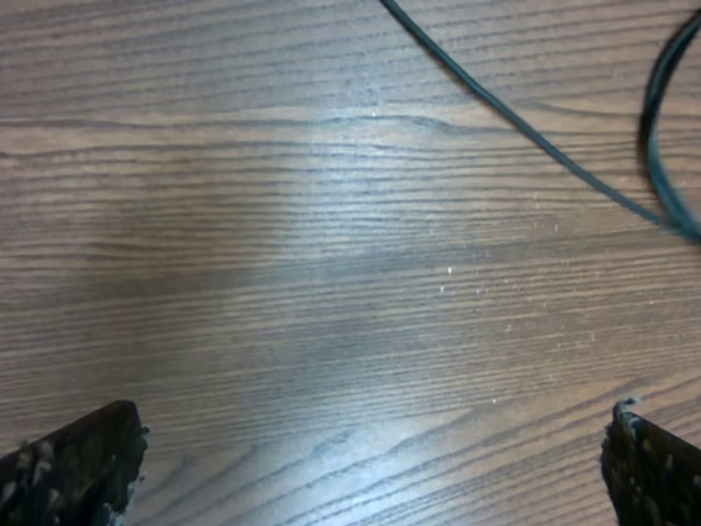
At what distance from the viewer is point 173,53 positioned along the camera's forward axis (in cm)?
21.4

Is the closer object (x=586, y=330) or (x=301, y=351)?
(x=301, y=351)

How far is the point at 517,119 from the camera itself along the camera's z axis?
0.241 m

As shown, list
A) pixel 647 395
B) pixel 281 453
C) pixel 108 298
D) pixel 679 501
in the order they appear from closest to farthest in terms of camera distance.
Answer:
1. pixel 679 501
2. pixel 108 298
3. pixel 281 453
4. pixel 647 395

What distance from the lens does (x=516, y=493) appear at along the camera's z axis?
0.897ft

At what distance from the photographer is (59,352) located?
224 mm

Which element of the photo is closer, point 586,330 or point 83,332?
point 83,332

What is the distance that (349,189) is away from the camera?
234mm

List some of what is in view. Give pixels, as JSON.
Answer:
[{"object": "long cable", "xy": [552, 154]}]

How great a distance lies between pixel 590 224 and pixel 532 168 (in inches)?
1.89

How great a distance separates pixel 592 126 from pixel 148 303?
0.245 m

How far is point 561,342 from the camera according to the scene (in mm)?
264

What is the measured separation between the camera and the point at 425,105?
234mm

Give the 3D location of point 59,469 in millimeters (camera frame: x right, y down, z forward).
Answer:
(-44, 31, 74)

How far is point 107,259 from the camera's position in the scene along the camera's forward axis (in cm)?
22.2

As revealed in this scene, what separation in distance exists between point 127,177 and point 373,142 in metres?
0.114

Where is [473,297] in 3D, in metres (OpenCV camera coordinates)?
(0.067, 0.018, 0.252)

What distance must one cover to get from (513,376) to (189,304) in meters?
0.177
